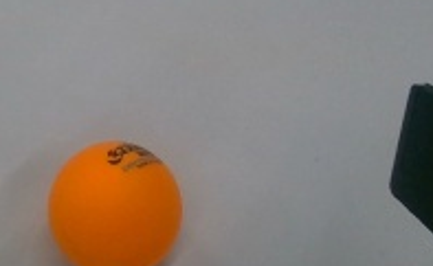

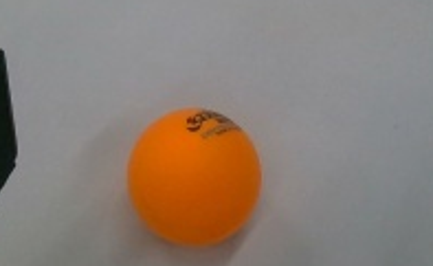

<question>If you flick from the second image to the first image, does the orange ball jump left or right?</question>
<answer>Left.</answer>
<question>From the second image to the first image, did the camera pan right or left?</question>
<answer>Right.</answer>
